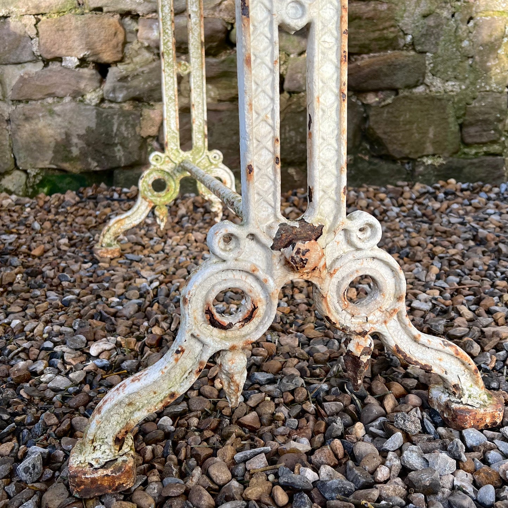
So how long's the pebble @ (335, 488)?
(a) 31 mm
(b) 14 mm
a
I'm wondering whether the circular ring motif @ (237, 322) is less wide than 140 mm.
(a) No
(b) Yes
b
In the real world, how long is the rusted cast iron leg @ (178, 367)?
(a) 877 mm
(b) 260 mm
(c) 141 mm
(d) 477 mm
b
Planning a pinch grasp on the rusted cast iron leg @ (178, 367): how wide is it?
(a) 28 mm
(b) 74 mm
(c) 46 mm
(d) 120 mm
b
